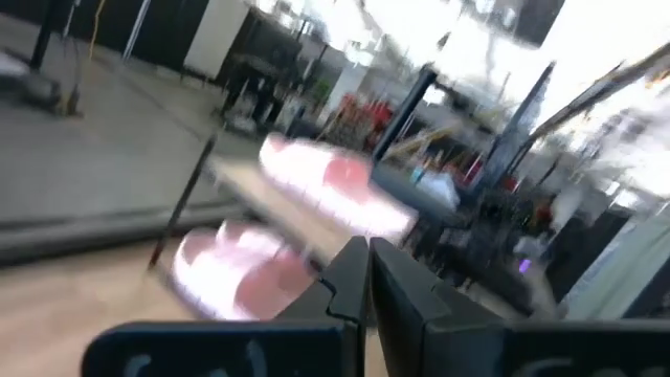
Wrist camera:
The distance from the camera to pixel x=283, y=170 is 500 mm.
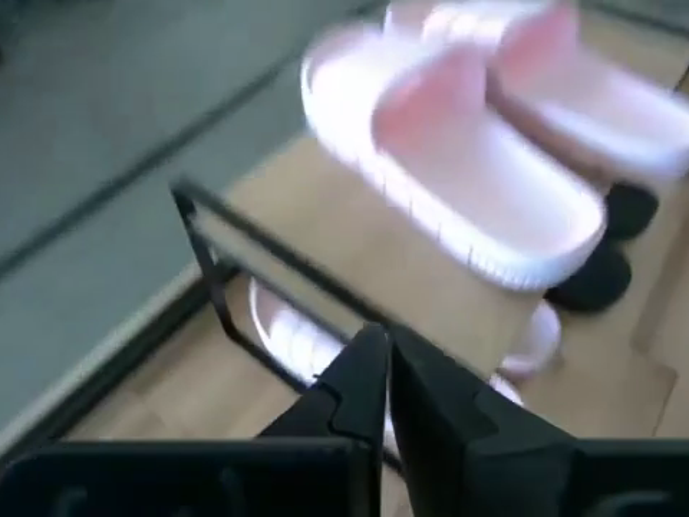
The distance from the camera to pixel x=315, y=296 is 269 mm.
